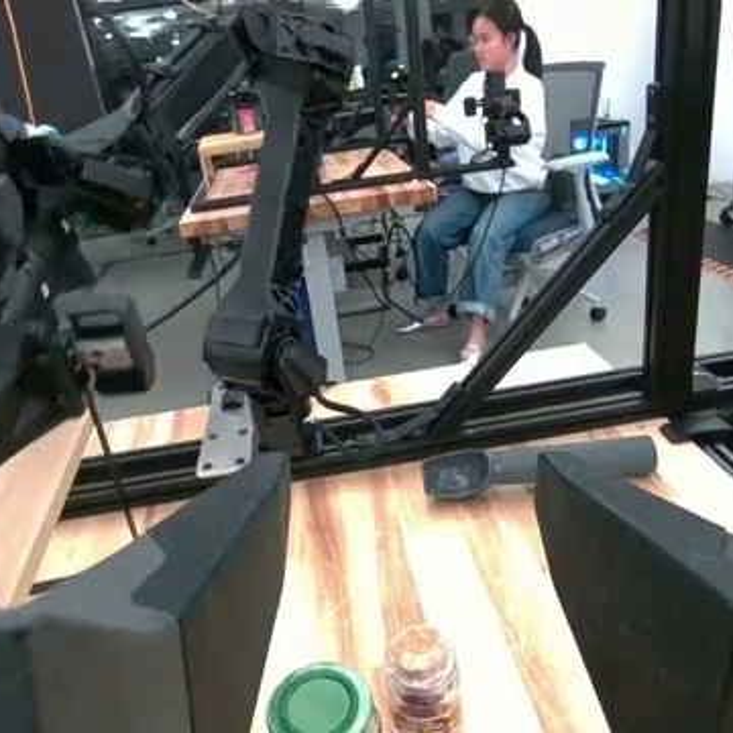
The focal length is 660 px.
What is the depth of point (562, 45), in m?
3.566
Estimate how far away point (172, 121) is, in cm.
46.1
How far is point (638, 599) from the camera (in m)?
0.076
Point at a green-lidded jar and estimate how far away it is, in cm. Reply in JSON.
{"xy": [324, 703], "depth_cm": 27.7}
